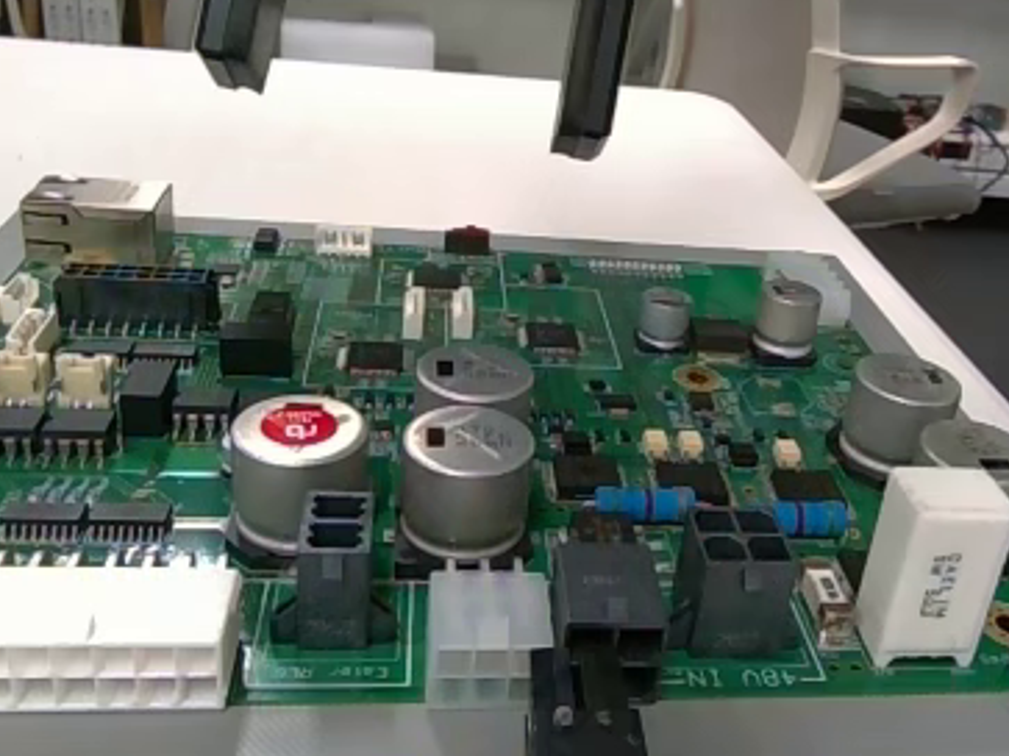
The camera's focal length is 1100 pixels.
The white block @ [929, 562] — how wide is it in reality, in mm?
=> approximately 16 millimetres
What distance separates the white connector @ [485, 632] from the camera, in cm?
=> approximately 12.5 centimetres
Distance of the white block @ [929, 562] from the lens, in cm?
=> approximately 13.5 centimetres
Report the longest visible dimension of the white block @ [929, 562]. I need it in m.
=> approximately 0.026 metres
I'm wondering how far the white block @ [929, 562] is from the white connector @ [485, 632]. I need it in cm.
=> approximately 5.5 centimetres
